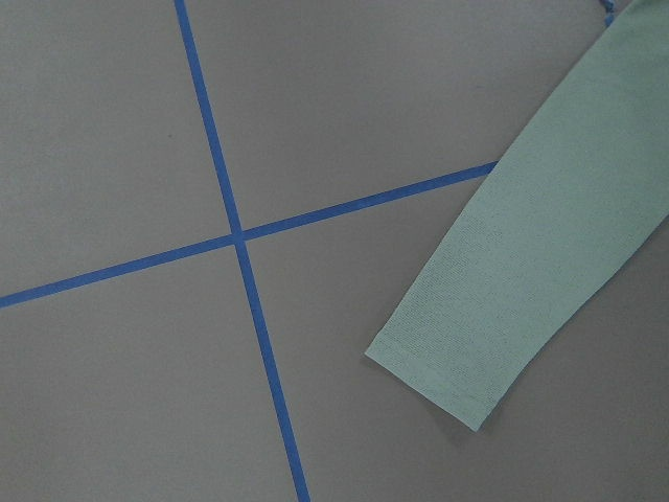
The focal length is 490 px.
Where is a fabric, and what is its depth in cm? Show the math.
Location: (575, 196)
Endpoints: (499, 163), (624, 261)
Span in pixels = √((624 - 499)² + (261 - 163)²) = 159 px
Physical span ≈ 14.1 cm
Depth = focal length · physical span / span in pixels = 490 · 14.1 / 159 = 43.5 cm
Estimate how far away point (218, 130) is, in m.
0.463
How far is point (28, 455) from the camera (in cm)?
43.4
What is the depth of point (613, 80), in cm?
45.2
